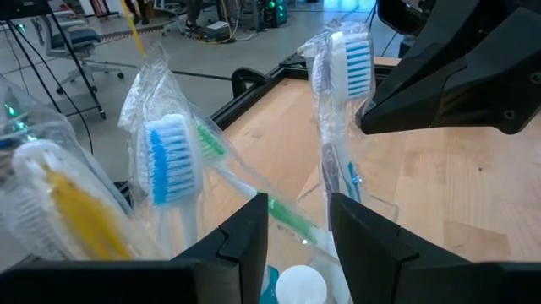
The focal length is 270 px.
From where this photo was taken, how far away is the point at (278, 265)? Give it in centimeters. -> It's 23.1 cm away.
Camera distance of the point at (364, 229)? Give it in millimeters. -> It's roughly 74 mm from the lens.
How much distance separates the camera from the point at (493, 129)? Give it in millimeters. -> Estimated at 363 mm.
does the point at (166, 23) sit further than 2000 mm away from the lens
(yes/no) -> yes
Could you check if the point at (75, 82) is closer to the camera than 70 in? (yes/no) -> no
